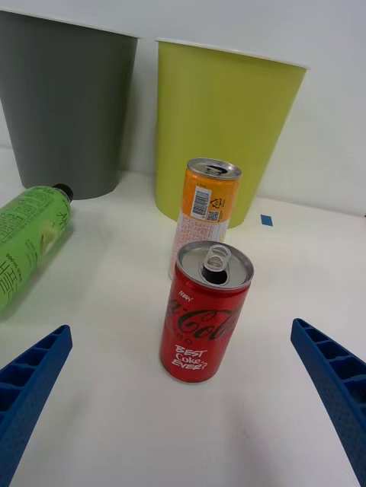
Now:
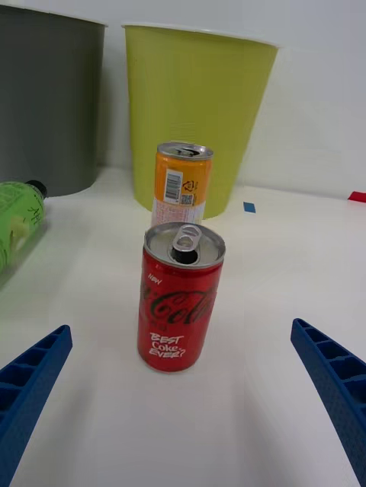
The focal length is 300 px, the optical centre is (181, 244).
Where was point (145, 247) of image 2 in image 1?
[177, 264]
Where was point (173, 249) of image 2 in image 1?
[204, 268]
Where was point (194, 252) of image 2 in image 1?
[224, 272]
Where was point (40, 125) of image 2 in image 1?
[70, 131]
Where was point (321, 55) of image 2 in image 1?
[347, 74]
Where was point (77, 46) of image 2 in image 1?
[112, 58]
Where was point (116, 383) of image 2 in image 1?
[138, 390]
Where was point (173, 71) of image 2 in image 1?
[204, 88]
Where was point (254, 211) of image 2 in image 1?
[271, 224]
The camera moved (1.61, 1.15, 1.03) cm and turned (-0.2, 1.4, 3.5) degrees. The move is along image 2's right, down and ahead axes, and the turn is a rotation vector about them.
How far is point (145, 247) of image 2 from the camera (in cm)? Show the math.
In image 1: (177, 264)
Lens distortion: small
Without the rotation = (177, 264) rotated by (0.2, -1.4, -3.5) degrees = (171, 263)
Parallax in x = 171 - 145 = 26 px
Pixels from centre = 171 - 181 = -10 px
Depth = (focal length * move right - pixels from centre * move ahead) / parallax = (300 * 1.61 - (-10) * 1.03) / 26 = (483 - (-10.3)) / 26 = 493.3 / 26 = 19.0 cm
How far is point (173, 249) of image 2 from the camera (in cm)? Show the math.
In image 1: (204, 268)
Lens distortion: small
Without the rotation = (204, 268) rotated by (0.2, -1.4, -3.5) degrees = (198, 266)
Parallax in x = 198 - 173 = 25 px
Pixels from centre = 198 - 181 = 17 px
Depth = (focal length * move right - pixels from centre * move ahead) / parallax = (300 * 1.61 - 17 * 1.03) / 25 = (483 - 17.51) / 25 = 465.49 / 25 = 18.6 cm
